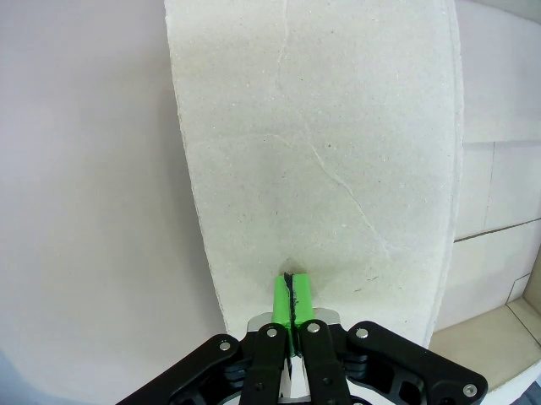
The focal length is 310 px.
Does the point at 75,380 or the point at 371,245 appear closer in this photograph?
the point at 371,245

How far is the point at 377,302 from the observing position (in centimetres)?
15.3

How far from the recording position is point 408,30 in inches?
4.08

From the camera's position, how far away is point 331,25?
0.11 metres

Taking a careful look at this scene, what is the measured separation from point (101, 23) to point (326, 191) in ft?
0.62

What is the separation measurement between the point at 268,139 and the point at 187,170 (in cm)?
10.2

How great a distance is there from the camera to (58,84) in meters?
0.17

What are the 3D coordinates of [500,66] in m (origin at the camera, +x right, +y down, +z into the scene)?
(0.203, -0.123, 0.192)

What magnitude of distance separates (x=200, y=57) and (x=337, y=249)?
105mm

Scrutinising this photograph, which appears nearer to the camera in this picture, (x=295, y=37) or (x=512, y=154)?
(x=295, y=37)

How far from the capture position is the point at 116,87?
0.18 metres

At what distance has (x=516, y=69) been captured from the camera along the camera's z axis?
0.635 ft

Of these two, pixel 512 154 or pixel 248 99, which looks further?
pixel 512 154

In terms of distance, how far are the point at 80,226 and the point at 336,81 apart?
0.22 m

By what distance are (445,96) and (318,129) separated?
60 millimetres

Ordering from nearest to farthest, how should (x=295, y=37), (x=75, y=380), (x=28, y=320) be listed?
(x=295, y=37)
(x=28, y=320)
(x=75, y=380)

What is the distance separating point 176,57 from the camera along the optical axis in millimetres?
112

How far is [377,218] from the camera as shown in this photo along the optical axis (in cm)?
13.5

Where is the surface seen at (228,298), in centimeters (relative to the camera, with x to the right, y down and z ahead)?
(-2.1, 4.8, 15.5)

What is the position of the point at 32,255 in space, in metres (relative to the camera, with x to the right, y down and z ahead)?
(-0.220, 0.046, 0.222)

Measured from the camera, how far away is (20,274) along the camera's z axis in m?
0.23

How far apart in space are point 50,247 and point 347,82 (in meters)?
0.26

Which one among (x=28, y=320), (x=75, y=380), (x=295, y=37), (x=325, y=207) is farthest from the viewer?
(x=75, y=380)
